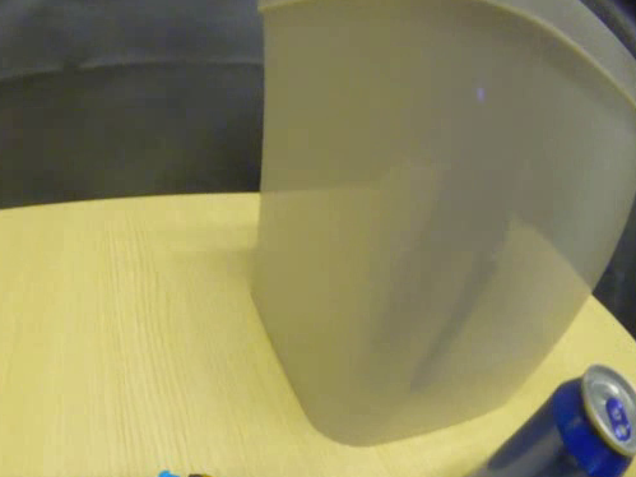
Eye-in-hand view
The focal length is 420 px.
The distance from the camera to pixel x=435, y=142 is 14.7 centimetres.
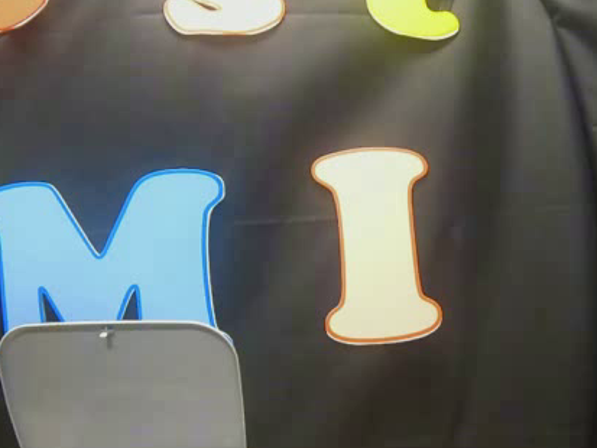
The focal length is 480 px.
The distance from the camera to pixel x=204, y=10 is 66.8 centimetres.
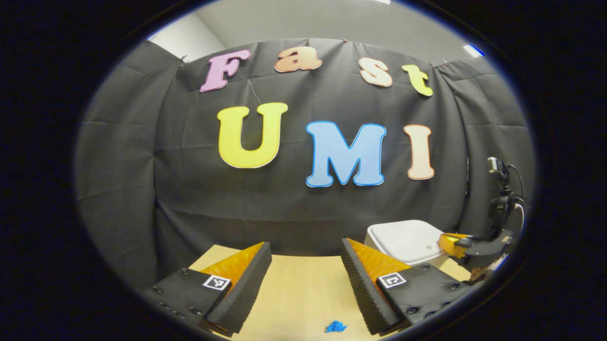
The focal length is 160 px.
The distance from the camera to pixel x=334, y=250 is 73.3 centimetres.
